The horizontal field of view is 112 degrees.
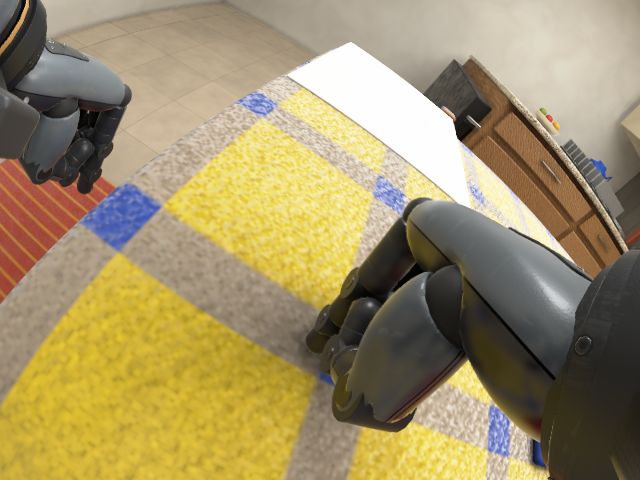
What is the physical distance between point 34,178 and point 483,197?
1.867ft

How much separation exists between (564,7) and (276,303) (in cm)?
335.5

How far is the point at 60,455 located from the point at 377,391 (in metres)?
0.128

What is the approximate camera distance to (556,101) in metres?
2.332

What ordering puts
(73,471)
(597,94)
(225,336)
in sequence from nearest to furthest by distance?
(73,471) < (225,336) < (597,94)

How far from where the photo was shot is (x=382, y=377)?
88 mm

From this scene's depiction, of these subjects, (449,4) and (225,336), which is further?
(449,4)

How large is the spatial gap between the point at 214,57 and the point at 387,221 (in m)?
2.070

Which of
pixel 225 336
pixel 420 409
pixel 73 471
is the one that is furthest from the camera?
pixel 420 409

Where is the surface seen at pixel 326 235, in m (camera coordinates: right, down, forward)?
(0.005, -0.003, 0.237)

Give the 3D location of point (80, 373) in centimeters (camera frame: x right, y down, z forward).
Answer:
(-10.3, 5.7, 10.6)

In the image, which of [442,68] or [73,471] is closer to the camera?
[73,471]

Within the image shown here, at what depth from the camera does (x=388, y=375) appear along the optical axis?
0.285 feet

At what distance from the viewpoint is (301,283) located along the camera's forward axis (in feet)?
0.658

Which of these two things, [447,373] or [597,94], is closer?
[447,373]

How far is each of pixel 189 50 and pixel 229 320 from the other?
2.158 m

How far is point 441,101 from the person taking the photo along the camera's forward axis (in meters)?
1.898

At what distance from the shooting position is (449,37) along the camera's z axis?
2.338 meters

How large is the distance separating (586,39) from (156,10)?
3.638m

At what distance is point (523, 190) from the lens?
1.471m

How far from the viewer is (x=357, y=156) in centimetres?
33.2

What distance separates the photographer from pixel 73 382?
0.336 ft

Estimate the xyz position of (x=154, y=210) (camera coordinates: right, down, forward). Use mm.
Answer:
(-96, -17, 173)
